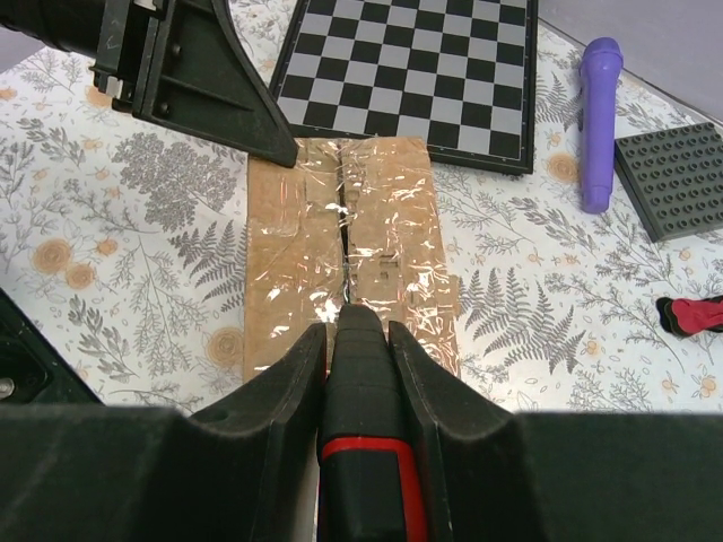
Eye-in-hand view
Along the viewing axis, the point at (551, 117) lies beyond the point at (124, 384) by 13 cm.
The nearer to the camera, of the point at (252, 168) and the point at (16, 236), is the point at (252, 168).
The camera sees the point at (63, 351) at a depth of 43 cm.
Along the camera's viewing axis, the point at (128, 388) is 41 cm out.
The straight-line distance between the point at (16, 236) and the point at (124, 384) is 21 cm.
